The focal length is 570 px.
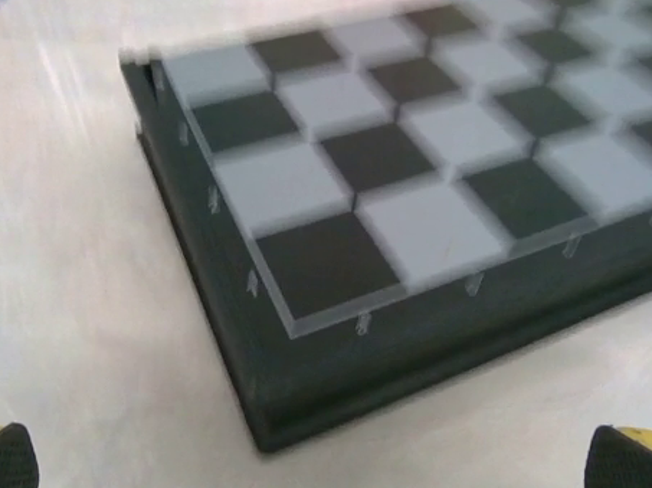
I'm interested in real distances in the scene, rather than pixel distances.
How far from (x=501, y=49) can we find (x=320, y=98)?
0.099 m

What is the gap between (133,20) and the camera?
0.361 meters

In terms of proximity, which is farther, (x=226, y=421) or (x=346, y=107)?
(x=346, y=107)

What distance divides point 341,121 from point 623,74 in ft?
0.457

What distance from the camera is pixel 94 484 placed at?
0.173 meters

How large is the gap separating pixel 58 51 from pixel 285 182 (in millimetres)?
215

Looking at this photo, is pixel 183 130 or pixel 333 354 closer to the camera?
pixel 333 354

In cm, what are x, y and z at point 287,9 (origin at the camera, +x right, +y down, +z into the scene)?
(-2.6, -15.8, 37.9)

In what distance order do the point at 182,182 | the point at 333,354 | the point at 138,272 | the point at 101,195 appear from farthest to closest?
the point at 101,195, the point at 138,272, the point at 182,182, the point at 333,354

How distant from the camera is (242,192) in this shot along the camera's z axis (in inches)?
8.00

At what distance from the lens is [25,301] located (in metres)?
0.215

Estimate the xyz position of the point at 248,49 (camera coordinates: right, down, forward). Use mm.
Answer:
(-37, -92, 266)

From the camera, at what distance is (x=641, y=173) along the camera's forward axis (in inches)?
8.68

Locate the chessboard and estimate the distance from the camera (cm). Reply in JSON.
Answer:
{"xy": [458, 186], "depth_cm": 21.1}

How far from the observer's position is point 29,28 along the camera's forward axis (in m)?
0.350

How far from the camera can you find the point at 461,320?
174 millimetres

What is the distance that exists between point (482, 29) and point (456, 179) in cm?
11.7

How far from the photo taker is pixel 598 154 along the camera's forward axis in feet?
0.743
